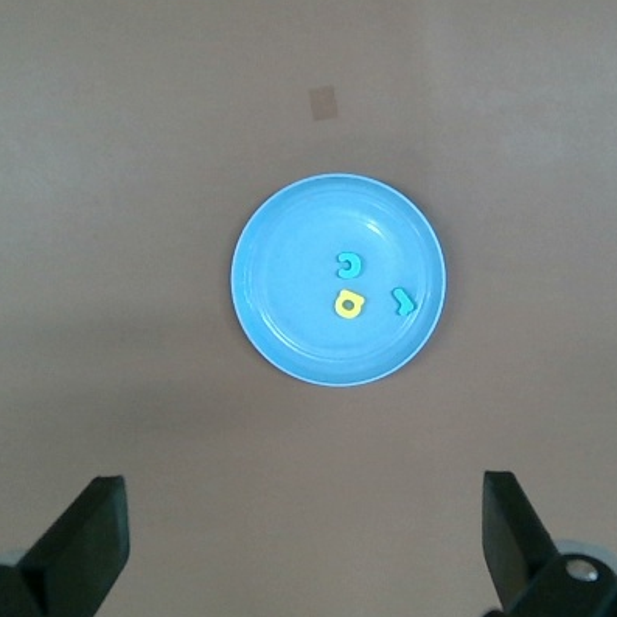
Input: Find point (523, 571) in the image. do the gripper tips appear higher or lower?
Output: higher
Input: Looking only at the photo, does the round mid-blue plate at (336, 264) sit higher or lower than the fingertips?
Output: higher
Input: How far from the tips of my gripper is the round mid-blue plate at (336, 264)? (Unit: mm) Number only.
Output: 414
